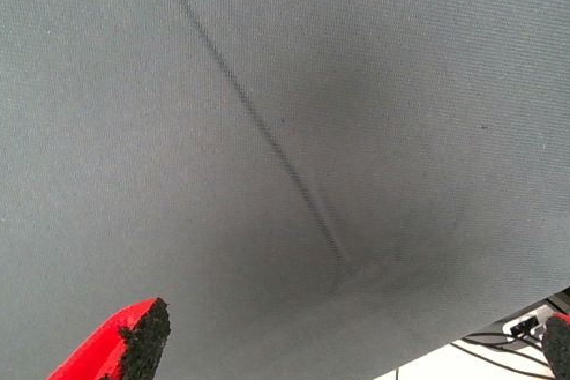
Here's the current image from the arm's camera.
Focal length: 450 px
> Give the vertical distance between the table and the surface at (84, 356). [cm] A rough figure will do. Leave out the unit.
10
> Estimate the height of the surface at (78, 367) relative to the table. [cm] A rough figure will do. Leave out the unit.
10
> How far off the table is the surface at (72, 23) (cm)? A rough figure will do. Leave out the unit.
0
